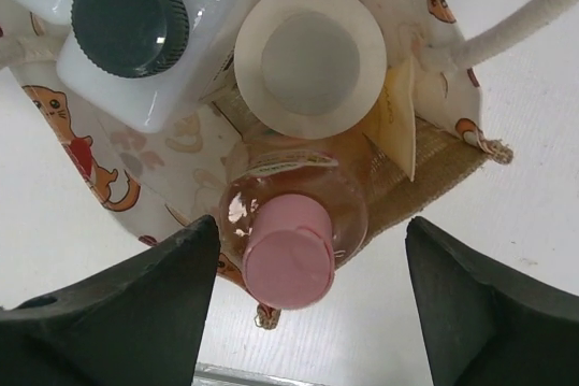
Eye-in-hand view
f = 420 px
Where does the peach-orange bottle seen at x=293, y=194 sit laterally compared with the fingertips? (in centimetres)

Left 0.7 cm

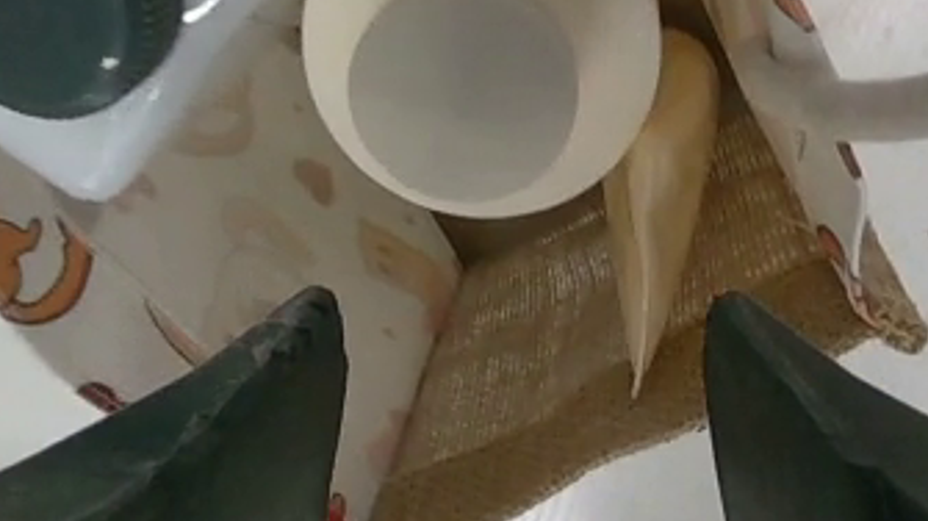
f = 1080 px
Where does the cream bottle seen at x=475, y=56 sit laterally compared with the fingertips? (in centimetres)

Left 0.8 cm

